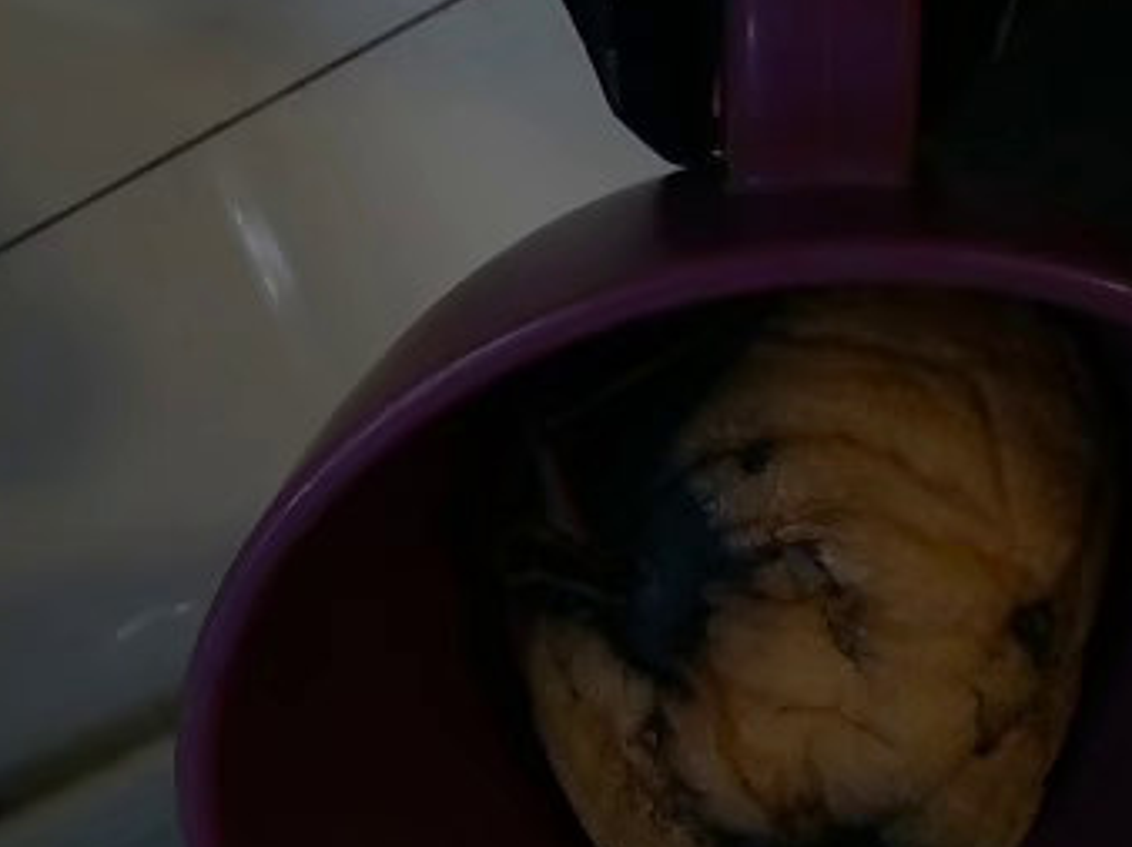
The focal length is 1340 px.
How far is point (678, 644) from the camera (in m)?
0.12
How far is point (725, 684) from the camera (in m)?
0.12
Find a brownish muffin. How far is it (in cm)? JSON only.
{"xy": [805, 577], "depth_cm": 11.2}
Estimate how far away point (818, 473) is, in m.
0.11
